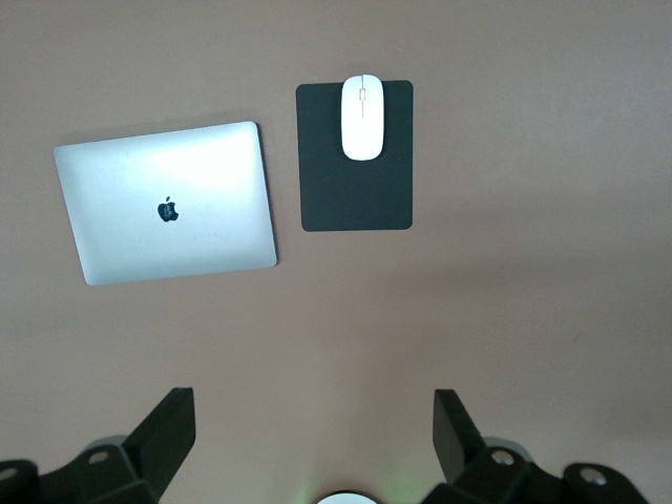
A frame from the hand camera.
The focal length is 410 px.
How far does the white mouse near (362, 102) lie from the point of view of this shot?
55.3 centimeters
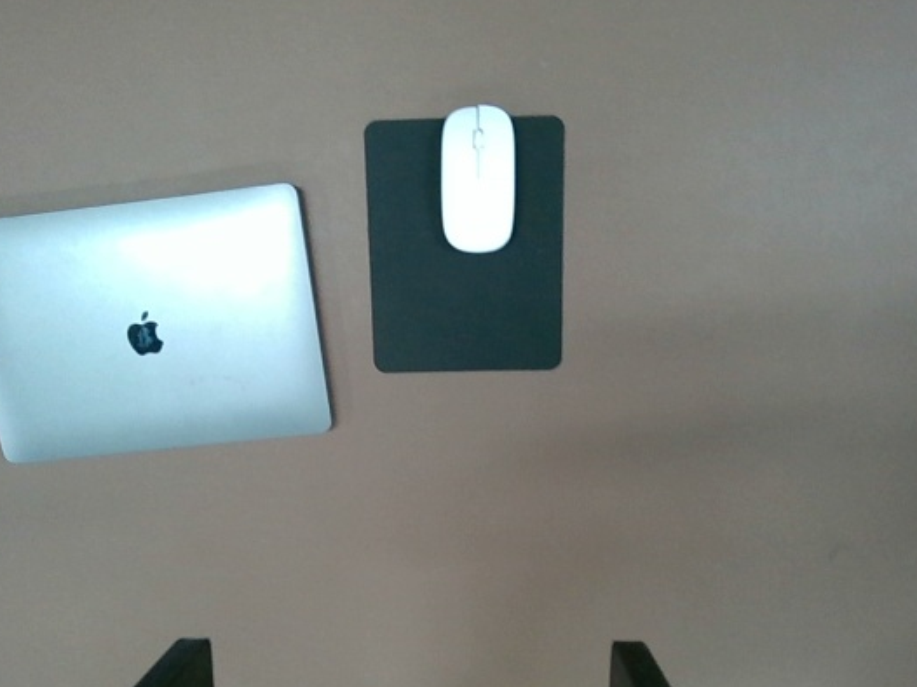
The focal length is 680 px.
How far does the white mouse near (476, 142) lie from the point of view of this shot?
53.5 centimeters
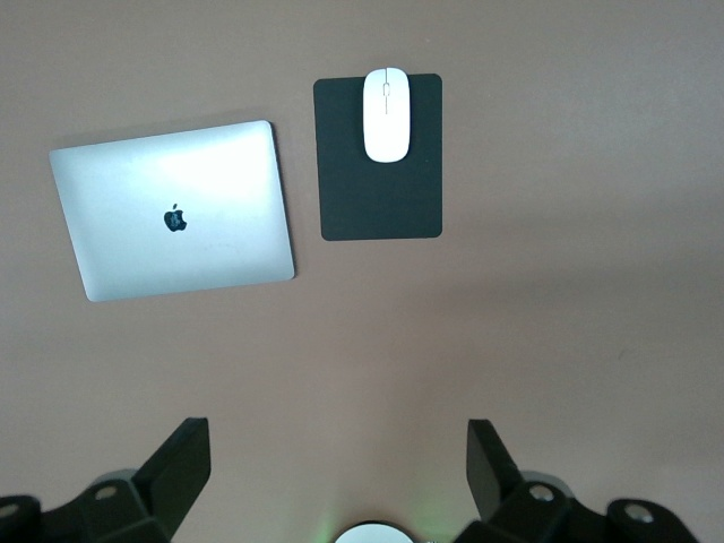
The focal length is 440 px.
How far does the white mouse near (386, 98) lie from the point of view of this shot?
54.3 centimeters
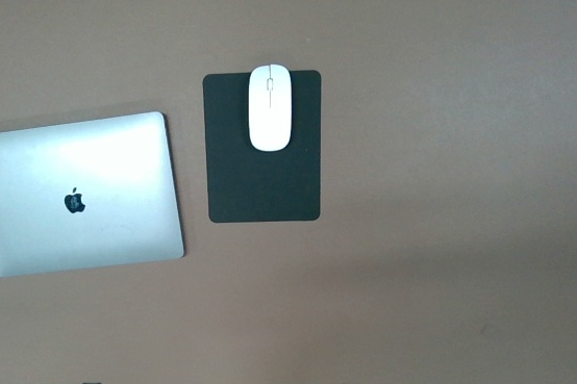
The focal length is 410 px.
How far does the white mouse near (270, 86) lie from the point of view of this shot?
54.2 centimeters
